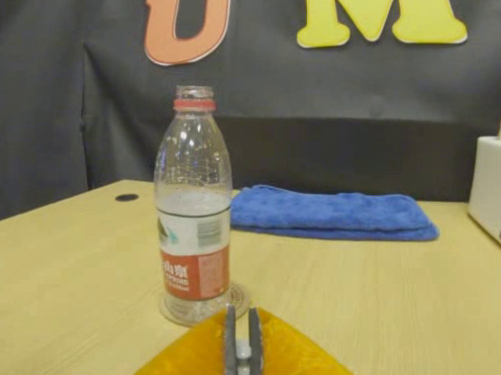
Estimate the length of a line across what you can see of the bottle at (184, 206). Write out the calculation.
Actual size: about 5.9 cm
Edges: (156, 209), (230, 202)
Size in pixels = sqrt((230 - 156)^2 + (209 - 202)^2) = 74 px
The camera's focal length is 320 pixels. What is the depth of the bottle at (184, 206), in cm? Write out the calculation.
Distance from the camera = focal length * actual size / size in pixels = 320 * 5.9 / 74 = 25.5 cm
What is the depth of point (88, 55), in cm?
92.1
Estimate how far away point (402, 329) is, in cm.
23.2
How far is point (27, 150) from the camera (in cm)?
79.9
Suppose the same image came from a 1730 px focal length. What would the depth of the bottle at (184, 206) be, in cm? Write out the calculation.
Distance from the camera = focal length * actual size / size in pixels = 1730 * 5.9 / 74 = 137.9 cm
